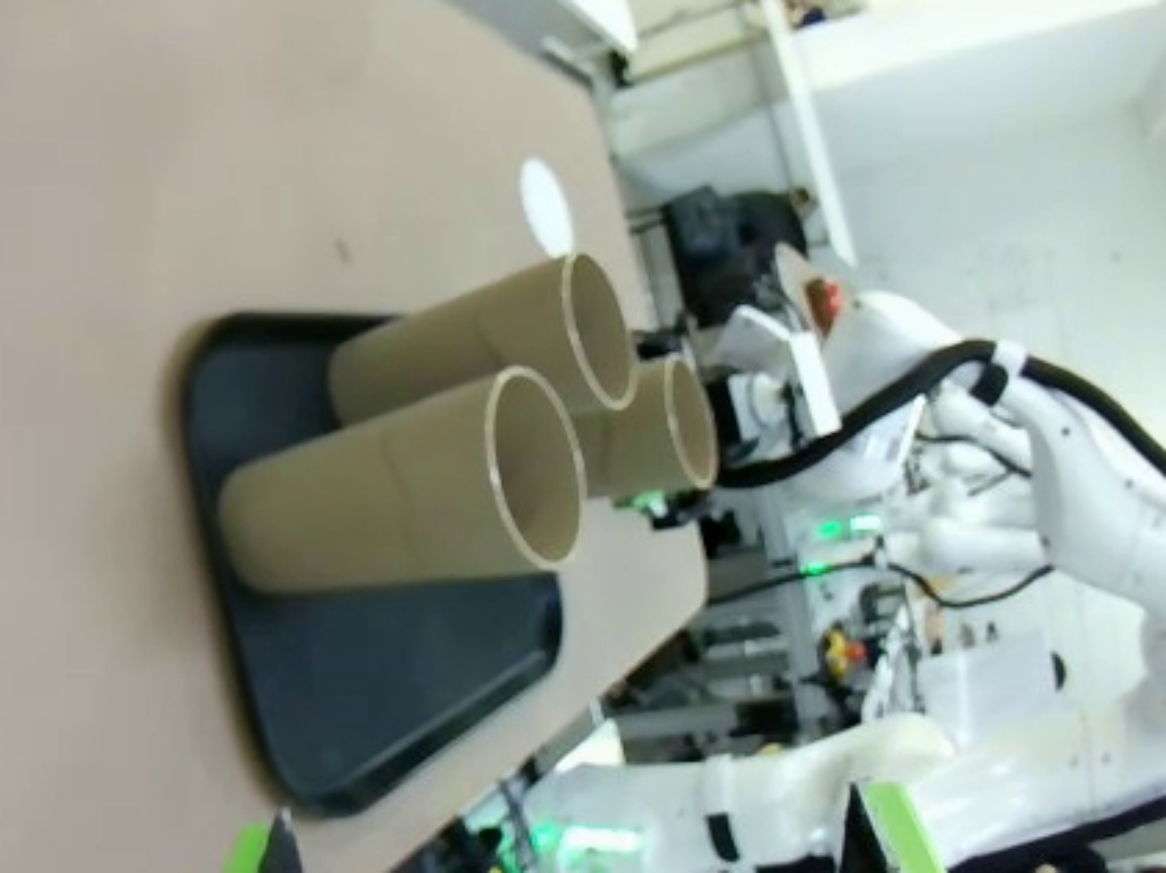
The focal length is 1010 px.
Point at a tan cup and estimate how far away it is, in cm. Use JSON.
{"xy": [455, 486], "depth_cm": 39.1}
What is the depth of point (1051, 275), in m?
4.345
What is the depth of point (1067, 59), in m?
3.516
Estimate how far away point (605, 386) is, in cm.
54.2
